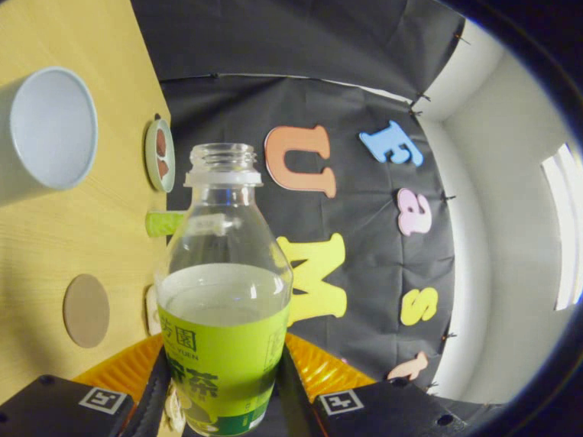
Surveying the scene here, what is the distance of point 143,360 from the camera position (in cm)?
8.2

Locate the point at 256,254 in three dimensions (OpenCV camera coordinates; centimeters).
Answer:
(-1.3, 1.6, 9.4)

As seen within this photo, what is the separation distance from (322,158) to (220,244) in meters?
0.874

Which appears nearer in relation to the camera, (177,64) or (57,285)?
(57,285)

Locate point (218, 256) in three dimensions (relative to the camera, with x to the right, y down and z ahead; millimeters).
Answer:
(-27, 16, 88)

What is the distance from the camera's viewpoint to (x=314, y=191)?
0.870 meters

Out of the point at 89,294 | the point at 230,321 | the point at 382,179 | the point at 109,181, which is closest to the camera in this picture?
the point at 230,321

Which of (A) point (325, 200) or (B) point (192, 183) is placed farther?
(A) point (325, 200)

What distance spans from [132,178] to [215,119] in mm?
452

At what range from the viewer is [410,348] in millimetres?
924

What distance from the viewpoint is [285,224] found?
2.657ft

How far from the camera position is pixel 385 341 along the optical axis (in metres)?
0.880

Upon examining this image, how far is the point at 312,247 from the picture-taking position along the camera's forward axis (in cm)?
83.3

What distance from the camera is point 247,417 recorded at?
94 mm

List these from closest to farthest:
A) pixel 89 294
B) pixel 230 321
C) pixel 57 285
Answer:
1. pixel 230 321
2. pixel 57 285
3. pixel 89 294

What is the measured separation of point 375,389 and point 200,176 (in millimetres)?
124

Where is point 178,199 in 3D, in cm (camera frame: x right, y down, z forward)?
(-34.4, -7.4, 70.0)

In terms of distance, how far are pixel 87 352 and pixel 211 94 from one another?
98.0 centimetres

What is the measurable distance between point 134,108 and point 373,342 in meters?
1.220

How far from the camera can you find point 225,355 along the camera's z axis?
0.081 m

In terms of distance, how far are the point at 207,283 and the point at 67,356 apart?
263 millimetres

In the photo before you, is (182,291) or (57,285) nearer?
(182,291)

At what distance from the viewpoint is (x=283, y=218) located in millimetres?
810
